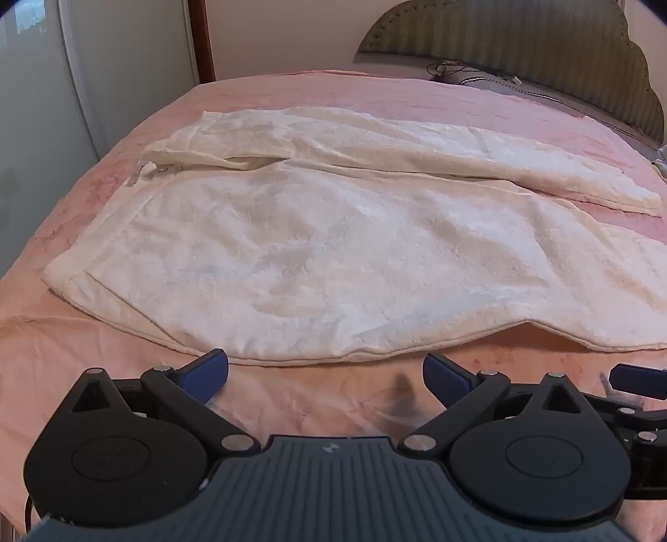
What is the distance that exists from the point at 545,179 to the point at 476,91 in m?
0.501

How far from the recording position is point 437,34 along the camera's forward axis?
105.9 centimetres

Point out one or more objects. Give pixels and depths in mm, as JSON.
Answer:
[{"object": "cream fleece pants", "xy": [317, 267], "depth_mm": 218}, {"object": "padded headboard", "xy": [520, 45], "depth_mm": 994}]

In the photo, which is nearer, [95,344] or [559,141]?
[95,344]

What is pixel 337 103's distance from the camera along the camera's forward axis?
491 mm

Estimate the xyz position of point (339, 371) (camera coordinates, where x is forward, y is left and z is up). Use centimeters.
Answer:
(16.7, -0.4, -5.1)

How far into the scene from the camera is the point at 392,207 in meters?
0.269

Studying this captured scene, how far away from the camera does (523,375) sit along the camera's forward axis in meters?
0.168

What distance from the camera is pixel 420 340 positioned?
16.7 cm

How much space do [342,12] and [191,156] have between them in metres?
1.363

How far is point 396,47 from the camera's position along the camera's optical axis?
1.145m

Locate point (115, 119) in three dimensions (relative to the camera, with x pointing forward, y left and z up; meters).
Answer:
(0.756, 0.736, 0.544)

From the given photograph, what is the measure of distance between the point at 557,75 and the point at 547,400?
1.889m

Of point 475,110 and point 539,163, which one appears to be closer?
point 539,163

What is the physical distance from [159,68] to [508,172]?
4.491ft

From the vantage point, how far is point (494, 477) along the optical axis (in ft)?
0.151

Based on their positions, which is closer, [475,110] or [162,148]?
[162,148]

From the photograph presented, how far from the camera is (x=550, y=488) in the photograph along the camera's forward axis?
0.126ft
